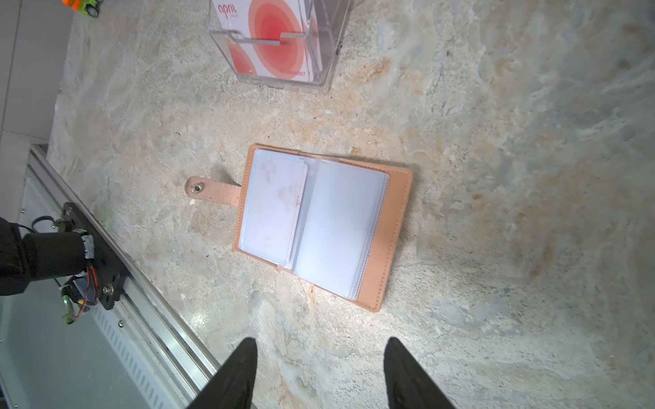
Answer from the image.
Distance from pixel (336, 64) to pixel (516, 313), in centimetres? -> 22.1 cm.
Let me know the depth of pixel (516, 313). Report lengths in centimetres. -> 15.0 cm.
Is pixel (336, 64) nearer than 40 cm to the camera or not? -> Yes.
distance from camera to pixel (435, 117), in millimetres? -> 169 mm.
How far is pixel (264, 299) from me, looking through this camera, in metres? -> 0.236 m.
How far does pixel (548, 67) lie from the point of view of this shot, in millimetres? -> 142 mm.
